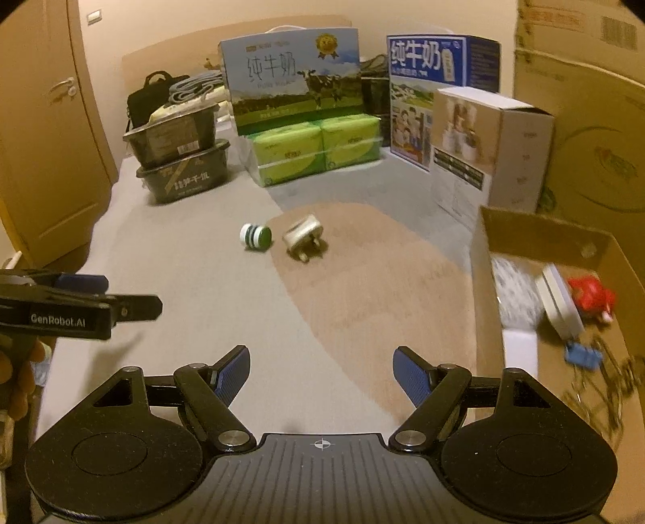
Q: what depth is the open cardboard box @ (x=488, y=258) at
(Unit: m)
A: 0.240 metres
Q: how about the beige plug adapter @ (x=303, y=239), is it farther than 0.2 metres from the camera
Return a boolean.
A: True
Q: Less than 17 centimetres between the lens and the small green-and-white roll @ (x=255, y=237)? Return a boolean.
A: False
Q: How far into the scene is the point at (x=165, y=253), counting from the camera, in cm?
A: 40.9 centimetres
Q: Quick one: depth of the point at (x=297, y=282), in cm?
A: 33.6 centimetres
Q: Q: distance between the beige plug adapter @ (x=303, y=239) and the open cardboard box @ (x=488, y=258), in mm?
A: 207 millimetres
